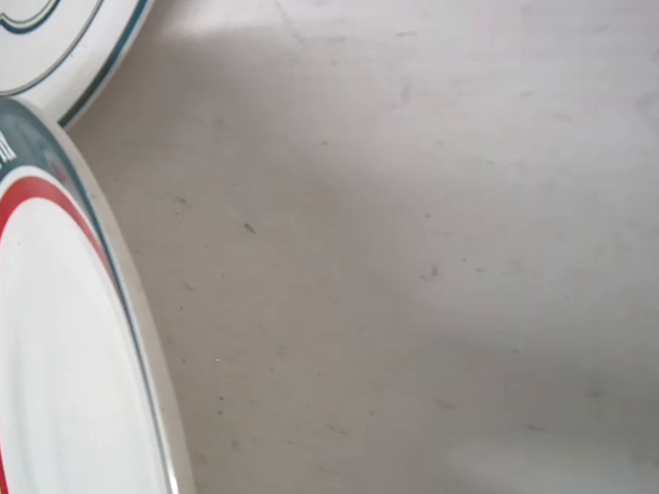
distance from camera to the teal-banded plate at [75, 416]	12.6 cm
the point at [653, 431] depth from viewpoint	11.2 cm
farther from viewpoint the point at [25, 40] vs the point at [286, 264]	the point at [25, 40]
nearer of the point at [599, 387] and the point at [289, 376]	the point at [599, 387]
